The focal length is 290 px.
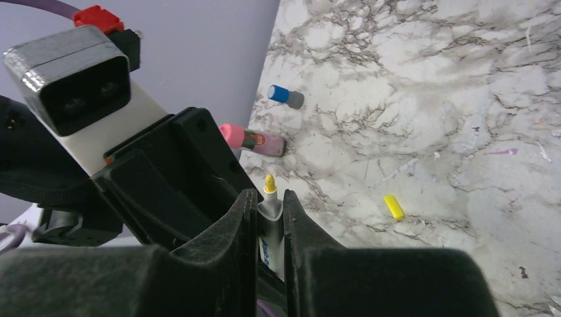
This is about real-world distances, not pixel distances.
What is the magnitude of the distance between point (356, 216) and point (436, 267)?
379 mm

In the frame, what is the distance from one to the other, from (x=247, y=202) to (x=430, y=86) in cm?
30.8

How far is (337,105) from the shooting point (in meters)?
0.467

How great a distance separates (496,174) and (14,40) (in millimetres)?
757

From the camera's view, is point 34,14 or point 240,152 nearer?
point 34,14

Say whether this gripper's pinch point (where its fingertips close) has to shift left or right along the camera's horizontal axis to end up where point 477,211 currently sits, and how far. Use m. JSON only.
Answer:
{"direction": "right", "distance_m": 0.196}

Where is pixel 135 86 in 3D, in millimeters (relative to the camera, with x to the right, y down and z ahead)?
(-85, -43, 166)

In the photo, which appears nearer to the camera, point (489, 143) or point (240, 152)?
point (489, 143)

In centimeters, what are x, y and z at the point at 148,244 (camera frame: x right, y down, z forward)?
(-8.2, 5.1, 17.5)

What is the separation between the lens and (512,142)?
26.4cm

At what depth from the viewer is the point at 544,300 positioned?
0.752ft

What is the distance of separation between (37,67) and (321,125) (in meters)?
0.410

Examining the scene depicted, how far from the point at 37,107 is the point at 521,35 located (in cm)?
38.0

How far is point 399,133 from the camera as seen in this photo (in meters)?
0.363

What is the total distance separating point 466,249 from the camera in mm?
280

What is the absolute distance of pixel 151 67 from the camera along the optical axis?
630 millimetres

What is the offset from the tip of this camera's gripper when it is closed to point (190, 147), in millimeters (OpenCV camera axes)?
(-49, -26, 20)

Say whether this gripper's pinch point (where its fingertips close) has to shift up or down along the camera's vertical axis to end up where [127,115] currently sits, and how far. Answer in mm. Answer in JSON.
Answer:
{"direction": "up", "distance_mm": 44}

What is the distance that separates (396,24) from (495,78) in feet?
0.540

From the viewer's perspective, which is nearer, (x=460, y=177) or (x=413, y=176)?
(x=460, y=177)

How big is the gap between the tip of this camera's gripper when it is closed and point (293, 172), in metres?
0.385

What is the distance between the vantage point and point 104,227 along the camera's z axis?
25.2cm

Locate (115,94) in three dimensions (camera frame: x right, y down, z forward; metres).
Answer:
(-0.087, -0.034, 0.149)

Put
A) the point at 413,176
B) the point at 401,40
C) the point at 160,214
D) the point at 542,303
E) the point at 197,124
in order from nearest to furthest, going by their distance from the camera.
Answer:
the point at 160,214 < the point at 197,124 < the point at 542,303 < the point at 413,176 < the point at 401,40

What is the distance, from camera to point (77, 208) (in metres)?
0.234

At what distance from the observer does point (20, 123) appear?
0.175 metres

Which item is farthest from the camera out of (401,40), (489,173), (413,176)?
(401,40)
